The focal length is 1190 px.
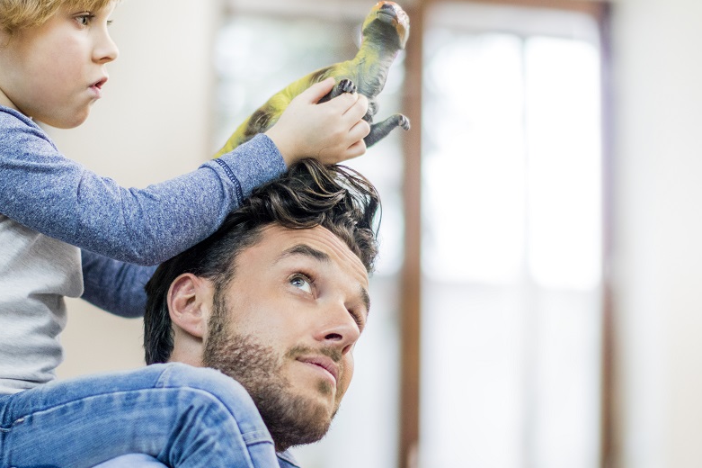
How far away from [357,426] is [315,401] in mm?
3617

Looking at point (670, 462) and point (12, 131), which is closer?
point (12, 131)

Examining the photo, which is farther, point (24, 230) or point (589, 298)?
point (589, 298)

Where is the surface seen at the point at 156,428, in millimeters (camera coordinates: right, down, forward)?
(-197, 198, 1193)

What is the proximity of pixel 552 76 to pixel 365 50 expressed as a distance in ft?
13.2

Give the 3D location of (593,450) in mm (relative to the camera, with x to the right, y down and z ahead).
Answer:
(1081, 963, 5263)

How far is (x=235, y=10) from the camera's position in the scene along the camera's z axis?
5151 millimetres

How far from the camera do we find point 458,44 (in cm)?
539

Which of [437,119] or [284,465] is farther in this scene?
[437,119]

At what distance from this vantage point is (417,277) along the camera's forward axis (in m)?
5.11

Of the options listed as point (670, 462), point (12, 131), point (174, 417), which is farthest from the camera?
point (670, 462)

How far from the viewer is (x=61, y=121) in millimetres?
1600

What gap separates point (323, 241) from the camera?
60.8 inches

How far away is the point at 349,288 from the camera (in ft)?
5.02

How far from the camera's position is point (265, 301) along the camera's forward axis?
1483 millimetres

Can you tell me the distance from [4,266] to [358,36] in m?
4.08

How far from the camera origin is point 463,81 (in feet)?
17.7

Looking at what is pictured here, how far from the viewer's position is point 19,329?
1426 millimetres

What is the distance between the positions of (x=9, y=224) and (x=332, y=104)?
430 millimetres

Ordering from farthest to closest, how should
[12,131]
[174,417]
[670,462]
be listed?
[670,462], [12,131], [174,417]

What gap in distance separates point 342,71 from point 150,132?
293 cm

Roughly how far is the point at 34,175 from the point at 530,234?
4.16 metres

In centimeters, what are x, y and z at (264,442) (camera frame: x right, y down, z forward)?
(-9, 21, 120)
